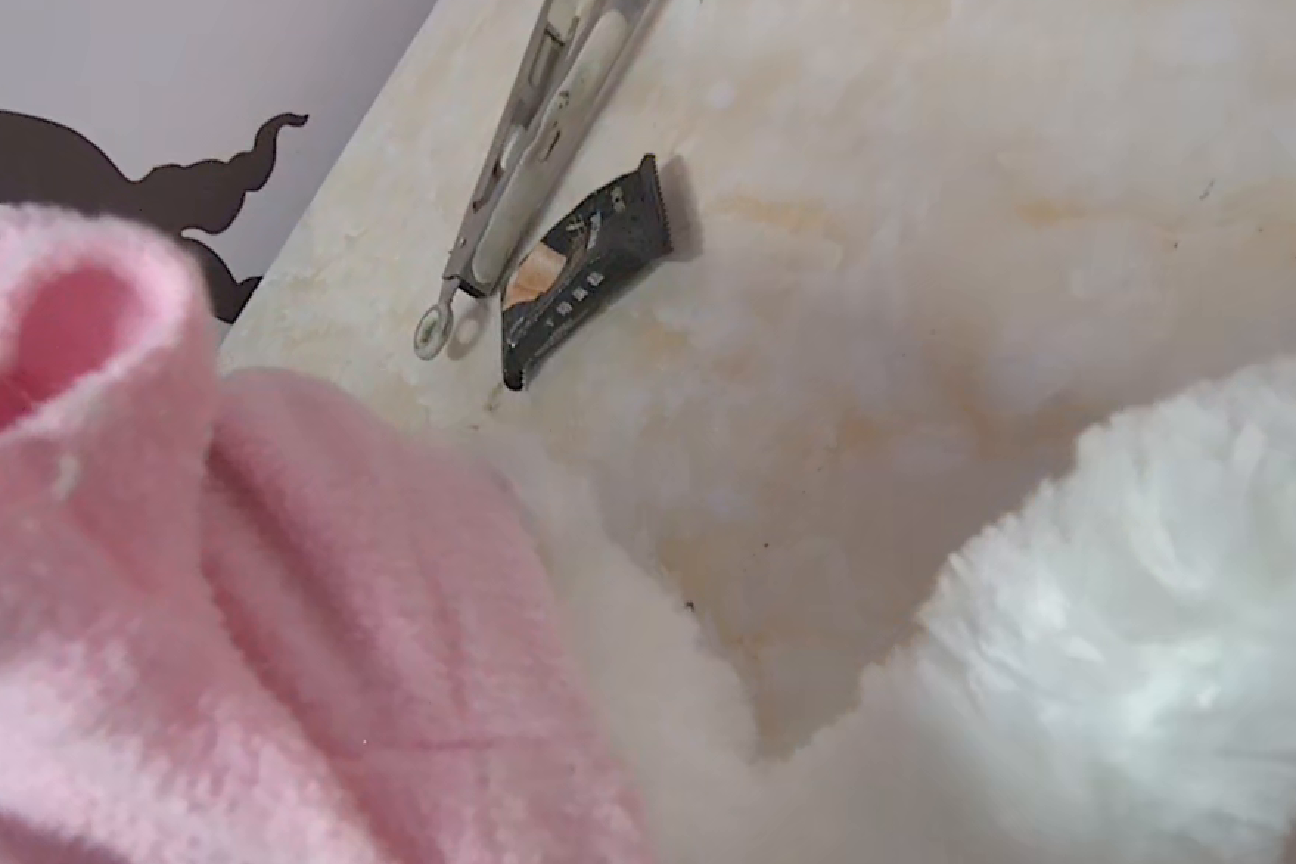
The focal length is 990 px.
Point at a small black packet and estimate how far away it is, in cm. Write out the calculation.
Pixel: (589, 270)
Edges: (502, 340), (664, 192)
Span in the image = √((664 − 502)² + (340 − 192)²) = 219 px
Actual span ≈ 7.7 cm
Depth = focal length × actual span / span in the image = 990 × 7.7 / 219 = 34.8 cm
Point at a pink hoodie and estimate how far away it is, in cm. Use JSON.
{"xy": [190, 730], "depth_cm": 8.2}
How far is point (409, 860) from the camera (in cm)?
8.3
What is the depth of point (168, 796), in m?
0.082
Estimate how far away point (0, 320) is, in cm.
8.5
